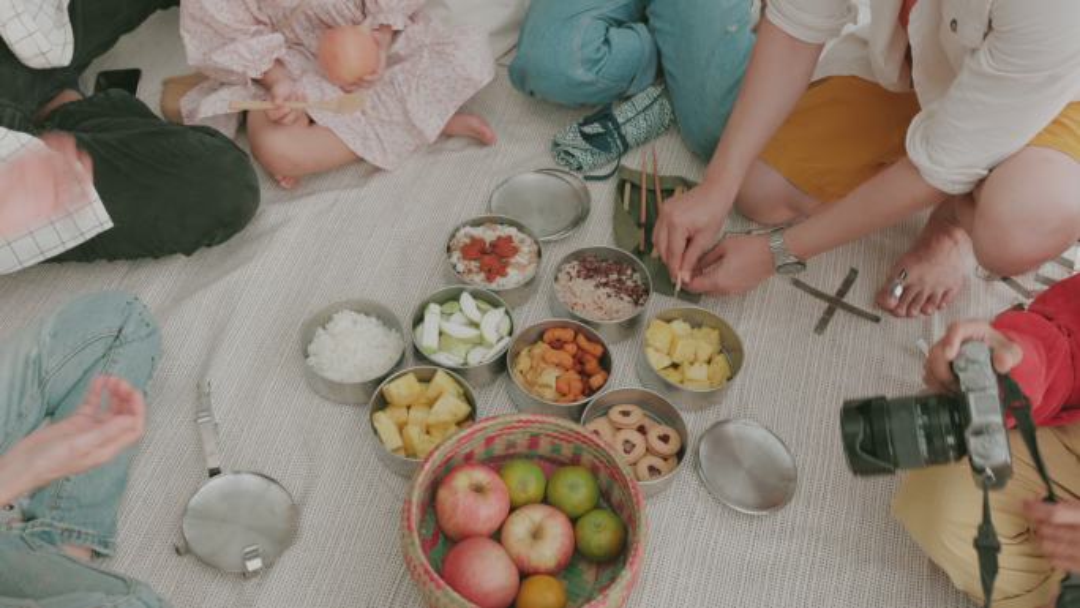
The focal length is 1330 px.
For this image, determine the depth of the patterned fabric bag @ <613, 131>. -> About 6 ft
camera to the camera lens @ <902, 433> distance pls -> About 4 ft
what depth is the bowl of diced fruit @ <419, 414> at -> About 5 ft
Not the pixel distance, the real one: how far is the camera lens @ <902, 433> from the bowl of diced fruit @ <419, 414>? -> About 2 ft
Please determine how far apart the stainless steel bowl @ <382, 403> and the black dslr camera @ <933, 427> are. -> About 2 ft
camera to the black dslr camera @ <933, 427> distance pls -> About 4 ft
From the spot at <553, 52>, how far is the spot at <259, 412>? -> About 2 ft
In this picture, how far from the camera is the spot at <714, 463>? -> About 5 ft
